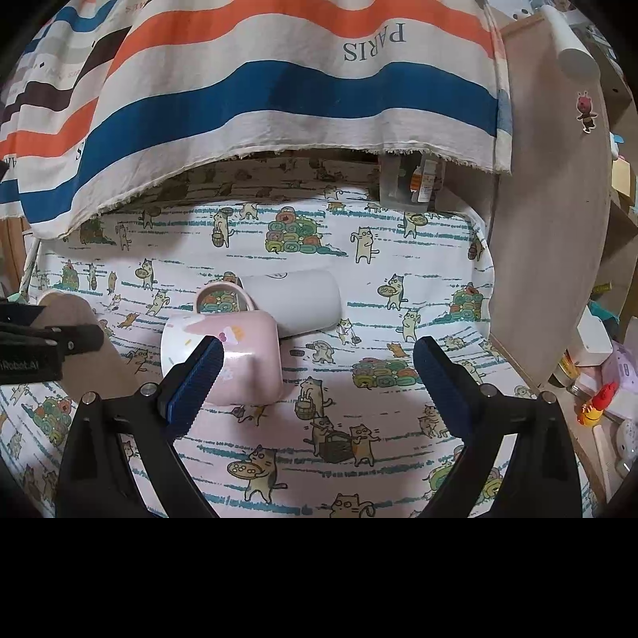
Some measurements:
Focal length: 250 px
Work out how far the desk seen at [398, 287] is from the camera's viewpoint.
33.8 centimetres

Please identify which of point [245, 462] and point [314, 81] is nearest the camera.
Point [245, 462]

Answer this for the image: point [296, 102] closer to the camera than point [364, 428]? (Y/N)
N

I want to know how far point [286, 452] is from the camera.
14.9 centimetres

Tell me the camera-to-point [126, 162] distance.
19.3 centimetres

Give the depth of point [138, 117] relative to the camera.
18.0 centimetres

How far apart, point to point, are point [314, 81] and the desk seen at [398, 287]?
30.2 centimetres

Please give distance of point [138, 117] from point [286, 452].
36.3 centimetres

